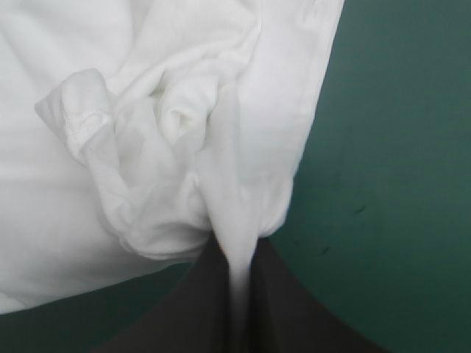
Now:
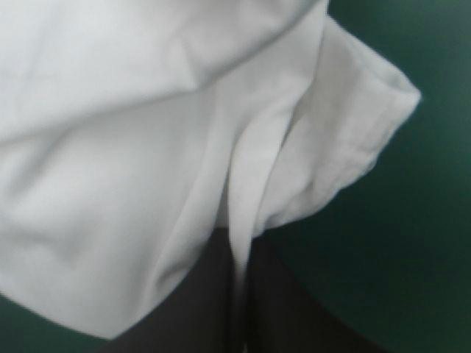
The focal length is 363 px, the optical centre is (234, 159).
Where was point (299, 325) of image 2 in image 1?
on the gripper
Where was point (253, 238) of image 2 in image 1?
on the gripper
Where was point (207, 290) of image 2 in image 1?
on the gripper
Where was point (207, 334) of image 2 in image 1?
on the gripper
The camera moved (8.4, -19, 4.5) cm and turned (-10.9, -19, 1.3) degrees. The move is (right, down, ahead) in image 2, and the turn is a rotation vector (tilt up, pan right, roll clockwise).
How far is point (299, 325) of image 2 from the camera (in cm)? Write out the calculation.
In image 1: it moves with the camera, so can't triangulate
Depth by eye ≈ 6.8 cm
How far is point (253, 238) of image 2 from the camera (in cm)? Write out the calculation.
In image 1: it moves with the camera, so can't triangulate
Depth by eye ≈ 10.8 cm
